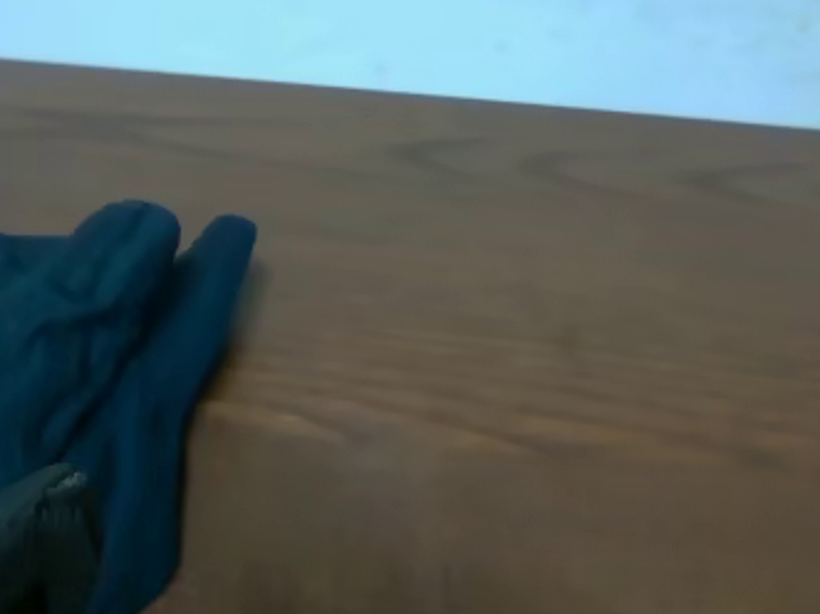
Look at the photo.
With the gripper as reference, the navy garment at (68,318) sits to the left.
The navy garment at (68,318) lies ahead of the gripper tips, along the gripper axis, by 167 millimeters.
